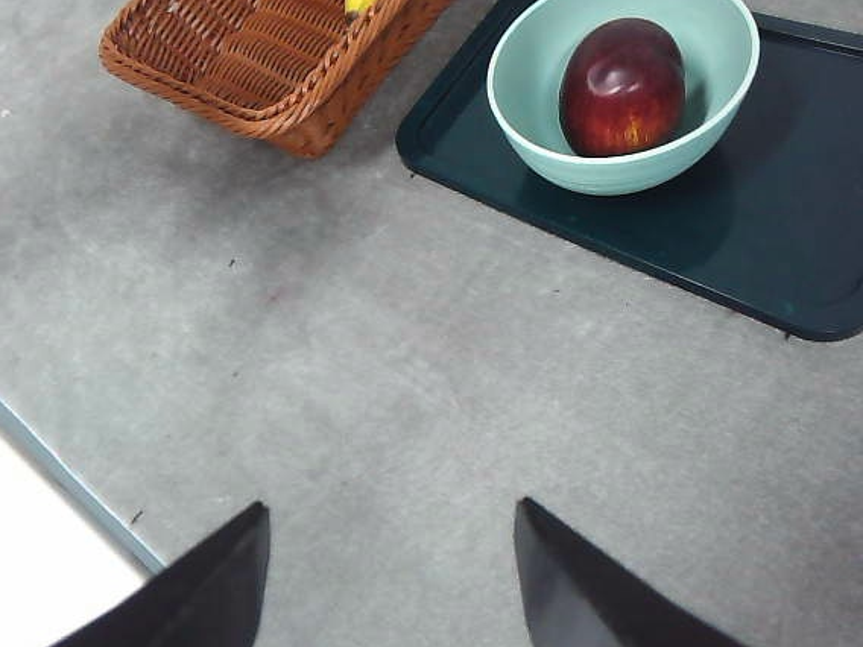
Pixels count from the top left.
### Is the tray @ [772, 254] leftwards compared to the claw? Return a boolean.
false

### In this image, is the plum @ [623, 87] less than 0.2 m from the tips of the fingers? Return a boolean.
false

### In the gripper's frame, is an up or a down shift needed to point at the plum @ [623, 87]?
up

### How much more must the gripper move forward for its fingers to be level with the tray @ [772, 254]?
207 mm

